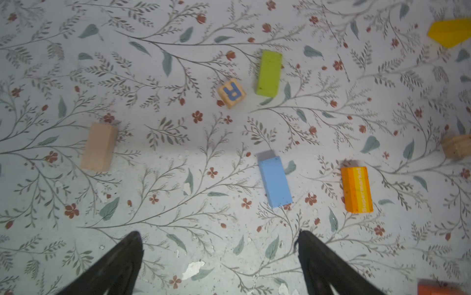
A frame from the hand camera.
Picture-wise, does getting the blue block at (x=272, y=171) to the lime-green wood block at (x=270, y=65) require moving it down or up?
up
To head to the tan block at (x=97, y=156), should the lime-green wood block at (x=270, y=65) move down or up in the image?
down
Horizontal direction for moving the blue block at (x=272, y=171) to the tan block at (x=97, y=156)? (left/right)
left
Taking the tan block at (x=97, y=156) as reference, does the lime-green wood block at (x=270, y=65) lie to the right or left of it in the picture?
right
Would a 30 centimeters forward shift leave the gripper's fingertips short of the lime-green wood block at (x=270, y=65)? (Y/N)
N
